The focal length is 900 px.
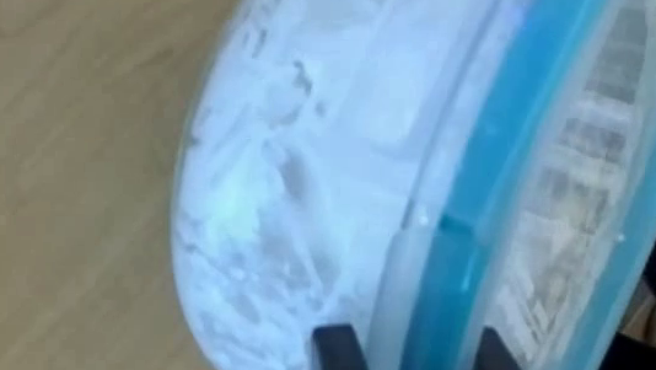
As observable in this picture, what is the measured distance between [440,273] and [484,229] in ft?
0.033

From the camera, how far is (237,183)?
0.586 ft

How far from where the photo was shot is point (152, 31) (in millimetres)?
266

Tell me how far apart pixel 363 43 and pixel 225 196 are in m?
0.040

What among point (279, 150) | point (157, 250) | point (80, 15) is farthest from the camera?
point (157, 250)

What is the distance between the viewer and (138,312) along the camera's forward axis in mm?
303

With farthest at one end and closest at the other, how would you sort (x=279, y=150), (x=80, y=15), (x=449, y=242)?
(x=80, y=15), (x=279, y=150), (x=449, y=242)

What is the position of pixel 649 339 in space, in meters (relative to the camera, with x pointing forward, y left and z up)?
(0.624, -0.215, -0.106)

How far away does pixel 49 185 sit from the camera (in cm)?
25.9

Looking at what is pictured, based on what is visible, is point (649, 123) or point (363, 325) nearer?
point (363, 325)

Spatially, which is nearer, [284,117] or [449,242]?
[449,242]

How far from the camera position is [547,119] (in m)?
0.152

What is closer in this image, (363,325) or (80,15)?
(363,325)

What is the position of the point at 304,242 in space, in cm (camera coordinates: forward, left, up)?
(16.8, 0.5, -1.1)

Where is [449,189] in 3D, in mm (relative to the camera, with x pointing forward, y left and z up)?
(151, -19, -1)

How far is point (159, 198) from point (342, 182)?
14.0 cm

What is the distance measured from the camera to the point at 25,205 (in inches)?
10.05

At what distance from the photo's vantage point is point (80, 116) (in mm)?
258

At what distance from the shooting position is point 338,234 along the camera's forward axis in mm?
163

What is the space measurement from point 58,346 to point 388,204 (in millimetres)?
168

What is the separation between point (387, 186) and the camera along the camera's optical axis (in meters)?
0.157

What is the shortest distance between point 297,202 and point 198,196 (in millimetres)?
27

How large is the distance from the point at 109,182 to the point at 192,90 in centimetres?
3.9
